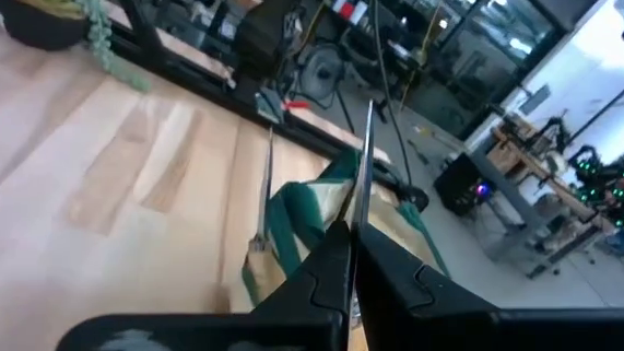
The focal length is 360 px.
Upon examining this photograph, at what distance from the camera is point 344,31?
3520 mm

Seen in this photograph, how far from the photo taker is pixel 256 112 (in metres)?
0.601

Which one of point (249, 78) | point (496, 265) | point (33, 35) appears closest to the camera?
point (33, 35)

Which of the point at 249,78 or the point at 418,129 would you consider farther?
the point at 418,129

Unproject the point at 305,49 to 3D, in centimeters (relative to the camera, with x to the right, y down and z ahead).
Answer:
(-5.8, -115.6, 329.3)

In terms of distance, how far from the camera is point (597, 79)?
413.0cm

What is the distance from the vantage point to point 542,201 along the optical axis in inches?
127.32

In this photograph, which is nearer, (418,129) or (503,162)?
(503,162)

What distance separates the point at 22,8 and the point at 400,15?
433.3 cm

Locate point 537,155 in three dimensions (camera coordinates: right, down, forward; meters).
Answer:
(2.142, -0.188, 3.294)

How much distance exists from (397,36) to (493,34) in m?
1.314

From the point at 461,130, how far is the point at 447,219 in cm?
217.9

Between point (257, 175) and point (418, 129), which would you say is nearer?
point (257, 175)

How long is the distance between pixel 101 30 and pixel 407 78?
4.224m

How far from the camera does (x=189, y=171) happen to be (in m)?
0.425

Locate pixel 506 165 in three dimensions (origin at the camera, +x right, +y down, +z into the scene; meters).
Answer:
(1.967, -0.100, 3.519)

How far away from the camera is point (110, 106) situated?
433 mm

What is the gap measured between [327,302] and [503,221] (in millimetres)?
3754

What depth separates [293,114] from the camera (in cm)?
68.7

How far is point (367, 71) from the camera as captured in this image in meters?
4.019

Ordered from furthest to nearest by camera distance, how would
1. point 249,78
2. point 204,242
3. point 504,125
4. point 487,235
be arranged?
1. point 504,125
2. point 487,235
3. point 249,78
4. point 204,242

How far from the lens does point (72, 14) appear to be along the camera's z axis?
0.426 meters

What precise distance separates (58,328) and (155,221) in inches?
4.85
